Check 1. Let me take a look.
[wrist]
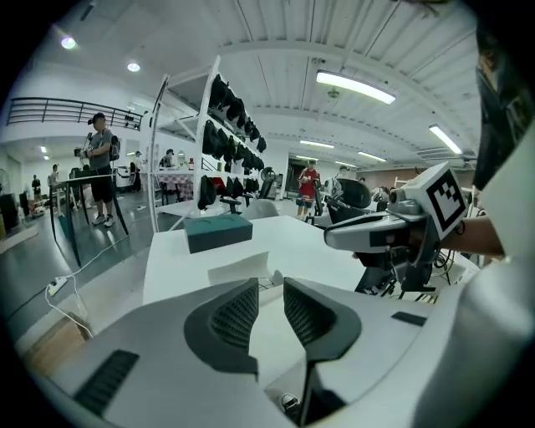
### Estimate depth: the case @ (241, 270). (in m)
Approx. 0.3 m

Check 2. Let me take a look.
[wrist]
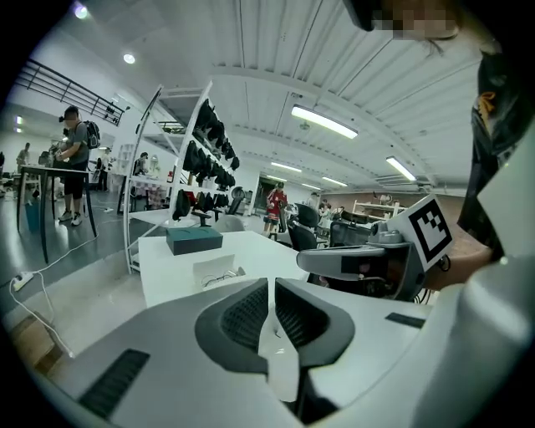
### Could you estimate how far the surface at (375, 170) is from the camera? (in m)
Approx. 3.3 m

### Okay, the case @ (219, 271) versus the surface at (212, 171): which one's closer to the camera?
The case @ (219, 271)

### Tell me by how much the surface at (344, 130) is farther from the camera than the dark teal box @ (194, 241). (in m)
Approx. 1.2 m

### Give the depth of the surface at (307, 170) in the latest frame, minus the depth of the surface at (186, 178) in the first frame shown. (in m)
2.4 m

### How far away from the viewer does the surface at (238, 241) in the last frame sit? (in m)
Approx. 0.8 m

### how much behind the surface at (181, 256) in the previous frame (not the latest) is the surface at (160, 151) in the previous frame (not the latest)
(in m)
Approx. 3.4 m

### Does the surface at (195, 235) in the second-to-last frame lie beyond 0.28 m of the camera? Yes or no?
Yes

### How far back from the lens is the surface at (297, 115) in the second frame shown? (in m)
Approx. 1.7 m

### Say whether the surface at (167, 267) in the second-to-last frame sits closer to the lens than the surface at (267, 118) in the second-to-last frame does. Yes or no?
Yes

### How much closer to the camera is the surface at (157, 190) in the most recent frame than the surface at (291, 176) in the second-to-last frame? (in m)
2.7 m

